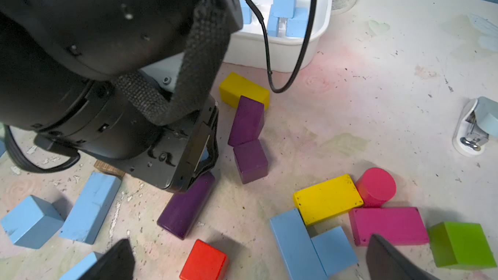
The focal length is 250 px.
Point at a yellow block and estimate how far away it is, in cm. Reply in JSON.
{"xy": [322, 201], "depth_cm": 23.7}
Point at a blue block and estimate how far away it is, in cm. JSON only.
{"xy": [85, 220], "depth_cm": 23.6}
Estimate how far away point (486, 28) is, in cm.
39.6
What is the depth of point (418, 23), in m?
0.41
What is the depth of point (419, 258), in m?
0.22
